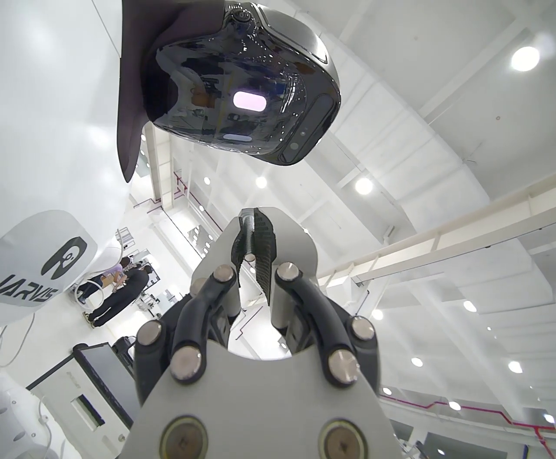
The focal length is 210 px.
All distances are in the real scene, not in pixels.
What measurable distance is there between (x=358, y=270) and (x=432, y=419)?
4030 mm

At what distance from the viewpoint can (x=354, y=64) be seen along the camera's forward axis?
208.2cm

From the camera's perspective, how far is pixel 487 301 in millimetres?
2368

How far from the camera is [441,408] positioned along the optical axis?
3.90 meters

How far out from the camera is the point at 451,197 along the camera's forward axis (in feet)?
6.91

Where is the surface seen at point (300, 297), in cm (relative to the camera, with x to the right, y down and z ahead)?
(1.3, 2.8, 7.8)

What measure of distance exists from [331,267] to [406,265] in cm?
192.0

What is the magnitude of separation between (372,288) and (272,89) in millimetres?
3652

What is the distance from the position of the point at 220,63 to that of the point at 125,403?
40.43 inches

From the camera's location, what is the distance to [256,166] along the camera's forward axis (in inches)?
174.96

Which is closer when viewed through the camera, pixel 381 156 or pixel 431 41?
pixel 431 41

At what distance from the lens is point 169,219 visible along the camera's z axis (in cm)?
664.5

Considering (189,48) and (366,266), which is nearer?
(189,48)

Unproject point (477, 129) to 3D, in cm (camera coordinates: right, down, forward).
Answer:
(202.0, -89.8, 177.6)

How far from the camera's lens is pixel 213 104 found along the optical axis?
0.21 metres

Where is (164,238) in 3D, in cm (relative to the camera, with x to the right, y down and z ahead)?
(-307.9, 44.8, 640.2)

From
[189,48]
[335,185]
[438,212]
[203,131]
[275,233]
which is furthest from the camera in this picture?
[335,185]

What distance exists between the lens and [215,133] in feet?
0.80

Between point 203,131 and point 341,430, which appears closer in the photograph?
point 341,430

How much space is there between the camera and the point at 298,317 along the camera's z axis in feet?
0.26

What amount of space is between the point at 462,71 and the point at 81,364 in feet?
10.26

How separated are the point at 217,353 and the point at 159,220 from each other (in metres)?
7.25

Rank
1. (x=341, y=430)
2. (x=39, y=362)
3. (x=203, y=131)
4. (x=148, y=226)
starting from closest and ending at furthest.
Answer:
1. (x=341, y=430)
2. (x=203, y=131)
3. (x=39, y=362)
4. (x=148, y=226)
